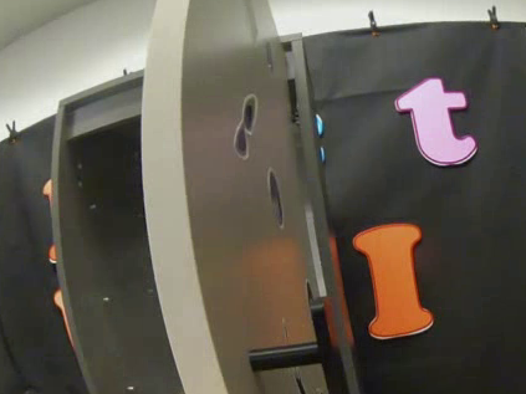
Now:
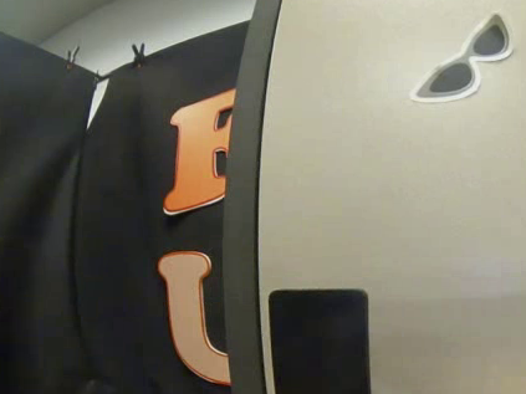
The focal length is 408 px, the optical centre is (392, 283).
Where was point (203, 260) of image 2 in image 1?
hidden
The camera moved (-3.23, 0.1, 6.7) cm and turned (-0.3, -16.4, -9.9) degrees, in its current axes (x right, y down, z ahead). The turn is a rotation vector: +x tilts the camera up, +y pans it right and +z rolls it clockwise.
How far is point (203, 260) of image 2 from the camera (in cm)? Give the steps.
In image 1: hidden, so can't triangulate
Depth by eye ≈ 87.5 cm
